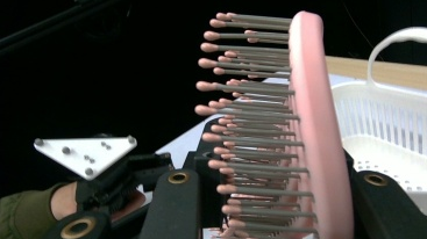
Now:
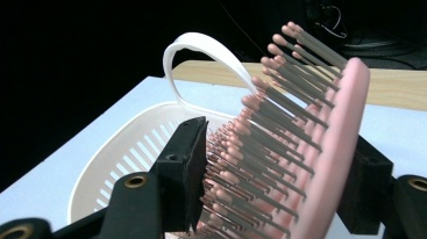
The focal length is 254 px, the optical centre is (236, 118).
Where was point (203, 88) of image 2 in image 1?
[345, 81]
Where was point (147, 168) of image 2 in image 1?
hidden
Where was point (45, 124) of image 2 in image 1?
[181, 97]
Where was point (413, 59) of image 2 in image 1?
out of view
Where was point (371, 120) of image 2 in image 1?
out of view
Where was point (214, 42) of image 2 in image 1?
out of view
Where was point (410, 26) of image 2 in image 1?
out of view
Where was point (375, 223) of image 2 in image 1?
on the gripper
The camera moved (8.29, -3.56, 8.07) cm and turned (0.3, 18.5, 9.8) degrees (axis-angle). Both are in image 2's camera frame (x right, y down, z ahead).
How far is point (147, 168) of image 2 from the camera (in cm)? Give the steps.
In image 1: hidden, so can't triangulate
Depth ≈ 22.4 cm
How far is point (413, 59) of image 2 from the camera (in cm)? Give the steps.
In image 1: out of view, so can't triangulate
Depth ≈ 139.2 cm
